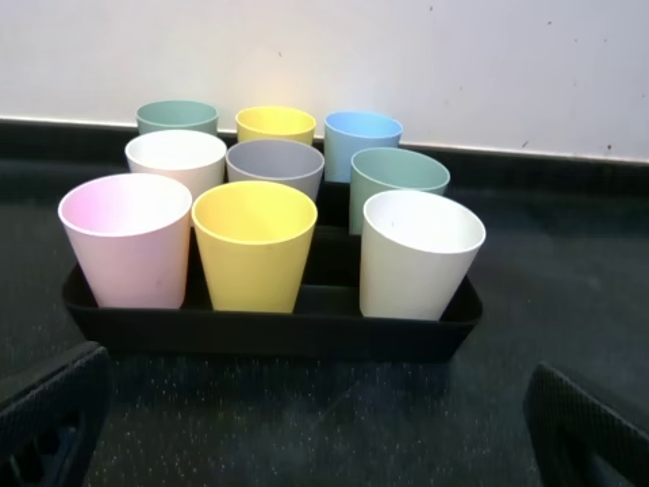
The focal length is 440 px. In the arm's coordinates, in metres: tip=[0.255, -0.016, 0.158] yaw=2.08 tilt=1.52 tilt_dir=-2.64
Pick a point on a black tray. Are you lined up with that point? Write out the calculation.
Black tray: at (280, 332)
Where the gripper would land, going straight down: below the image
Error right in the image: about -0.010 m
Error up in the image: about 0.138 m
Image right, in the arm's axes = (cos(yaw), sin(yaw)) = (cos(2.08), sin(2.08)) = (-0.487, 0.873)
Image up, in the arm's axes = (-sin(yaw), cos(yaw)) = (-0.873, -0.487)
Move = error right * image right + error up * image up = -0.010 * (-0.487, 0.873) + 0.138 * (-0.873, -0.487) = (-0.116, -0.076) m
New position = tip + move = (0.255, -0.016) + (-0.116, -0.076) = (0.139, -0.092) m
Length of the move = sqrt((-0.116)^2 + (-0.076)^2) = 0.139 m
Lined up (within 0.02 m)? 0.139 >= 0.02, so no
